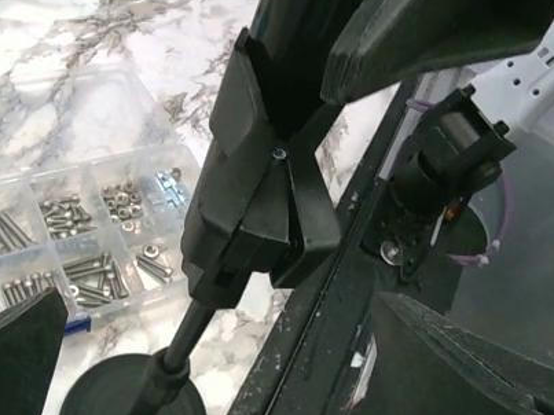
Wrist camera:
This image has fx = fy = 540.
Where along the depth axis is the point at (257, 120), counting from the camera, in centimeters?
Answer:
Roughly 15.4 centimeters from the viewpoint.
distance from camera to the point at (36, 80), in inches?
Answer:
21.2 inches, roughly.
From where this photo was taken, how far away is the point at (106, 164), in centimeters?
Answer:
Roughly 47.8 centimeters from the viewpoint.
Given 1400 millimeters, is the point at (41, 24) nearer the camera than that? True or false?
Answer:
true
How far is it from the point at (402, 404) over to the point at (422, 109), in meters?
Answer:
~0.667 meters
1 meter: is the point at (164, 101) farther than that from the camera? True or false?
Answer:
false
